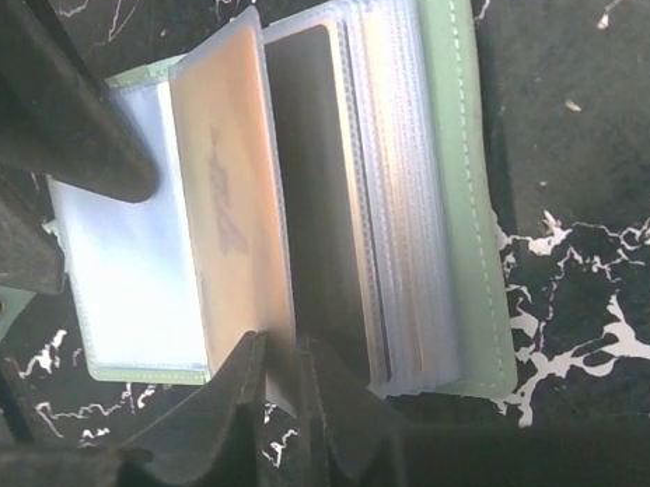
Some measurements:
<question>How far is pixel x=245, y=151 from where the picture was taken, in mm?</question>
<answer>It's 142 millimeters away.</answer>
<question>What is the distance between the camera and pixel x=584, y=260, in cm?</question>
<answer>Roughly 13.9 centimeters from the viewpoint.</answer>
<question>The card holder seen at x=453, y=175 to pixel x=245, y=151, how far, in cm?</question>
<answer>Just about 4.8 centimeters.</answer>
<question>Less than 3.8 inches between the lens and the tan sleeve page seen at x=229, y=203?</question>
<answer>No.</answer>
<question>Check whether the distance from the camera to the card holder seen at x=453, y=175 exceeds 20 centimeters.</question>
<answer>No.</answer>
